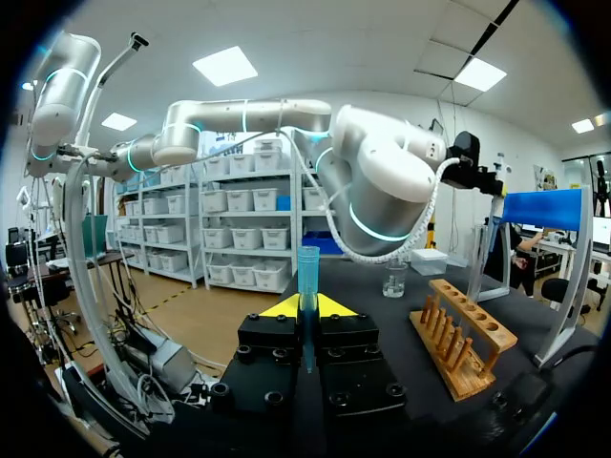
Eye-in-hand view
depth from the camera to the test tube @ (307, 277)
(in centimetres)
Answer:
About 9.9 cm.
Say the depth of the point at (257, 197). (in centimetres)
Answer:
About 208.9 cm.
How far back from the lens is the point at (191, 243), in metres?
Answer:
About 2.285 m.
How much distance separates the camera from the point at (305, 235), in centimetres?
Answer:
About 231.0 cm.
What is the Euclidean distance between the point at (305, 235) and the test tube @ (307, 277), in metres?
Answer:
About 2.214 m.
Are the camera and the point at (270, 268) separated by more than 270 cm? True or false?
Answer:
False.
